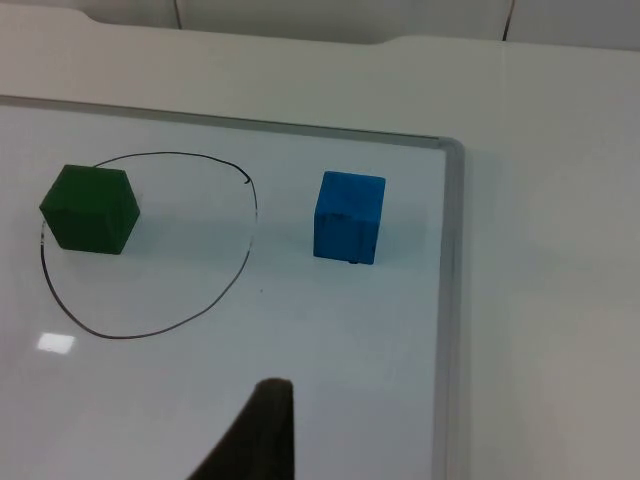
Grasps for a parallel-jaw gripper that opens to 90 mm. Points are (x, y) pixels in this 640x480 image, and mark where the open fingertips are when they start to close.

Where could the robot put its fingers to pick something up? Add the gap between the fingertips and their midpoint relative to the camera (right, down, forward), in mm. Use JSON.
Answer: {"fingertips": [[306, 217], [393, 228]], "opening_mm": 71, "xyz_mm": [25, -28, 491]}

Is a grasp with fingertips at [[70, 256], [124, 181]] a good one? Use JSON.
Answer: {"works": true}

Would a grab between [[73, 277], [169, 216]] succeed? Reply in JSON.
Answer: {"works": false, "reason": "slips"}

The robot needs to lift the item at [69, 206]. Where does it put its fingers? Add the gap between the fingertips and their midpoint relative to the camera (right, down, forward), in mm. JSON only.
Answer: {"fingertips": [[38, 226], [145, 199]], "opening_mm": 84, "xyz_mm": [-183, -36, 498]}

